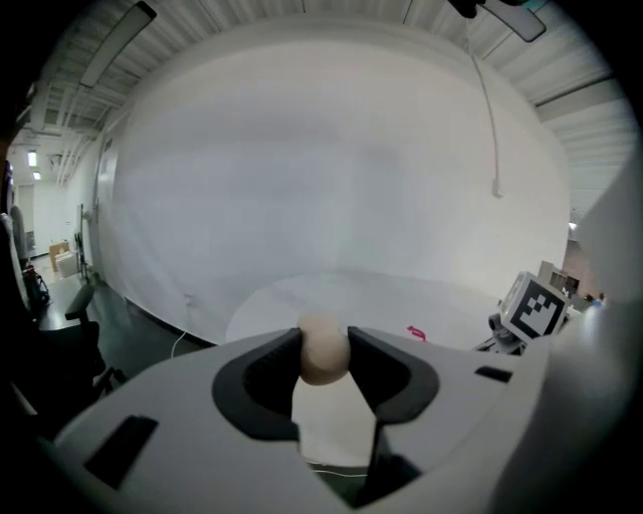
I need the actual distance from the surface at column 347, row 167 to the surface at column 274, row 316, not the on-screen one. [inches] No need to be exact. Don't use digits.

Twenty-three inches

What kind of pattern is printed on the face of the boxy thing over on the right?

A black and white checkered marker

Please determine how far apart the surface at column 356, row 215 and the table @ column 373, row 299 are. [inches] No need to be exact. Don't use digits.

Fourteen inches

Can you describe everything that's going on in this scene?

A wide-angle view looks out past a gripper with black fingers pinching a pale tan, rounded object above a white table. A small reddish-pink item lies on the table, and a white device with a printed marker sits off to the right. Behind it all is a big white wall, with an office-style chair and a bright room opening up on the left.

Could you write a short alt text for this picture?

A robot gripper holds a smooth, pale tan rounded object in front of a large white wall.

